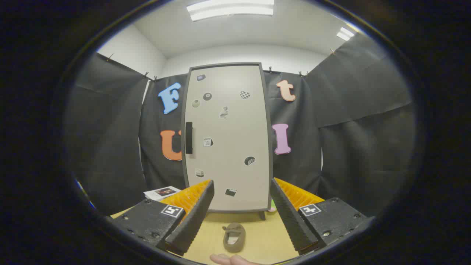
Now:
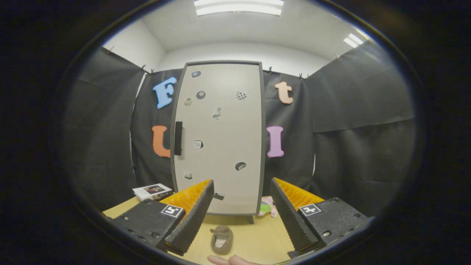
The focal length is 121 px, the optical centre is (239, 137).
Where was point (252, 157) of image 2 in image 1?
[260, 153]
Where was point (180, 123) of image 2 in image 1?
[190, 123]
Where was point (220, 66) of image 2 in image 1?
[223, 69]
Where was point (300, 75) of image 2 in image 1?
[300, 72]
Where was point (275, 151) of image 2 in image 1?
[282, 148]
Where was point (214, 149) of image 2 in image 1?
[224, 146]
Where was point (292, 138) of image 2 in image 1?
[298, 134]
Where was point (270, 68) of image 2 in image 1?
[270, 68]
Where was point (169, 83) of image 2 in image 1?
[174, 89]
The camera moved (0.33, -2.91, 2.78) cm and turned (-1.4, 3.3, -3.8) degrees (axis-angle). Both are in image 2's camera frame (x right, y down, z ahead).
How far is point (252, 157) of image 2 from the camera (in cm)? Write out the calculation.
Match in image 1: (260, 153)
Lens distortion: small
Without the rotation = (260, 153) rotated by (1.4, -3.3, 3.8) degrees = (252, 151)
Parallax in y = 151 - 157 = -6 px, too small to triangulate
Estimated depth ≈ 47.4 cm
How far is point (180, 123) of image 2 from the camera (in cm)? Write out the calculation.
Match in image 1: (190, 123)
Lens distortion: too large to triangulate
Estimated depth ≈ 45.8 cm
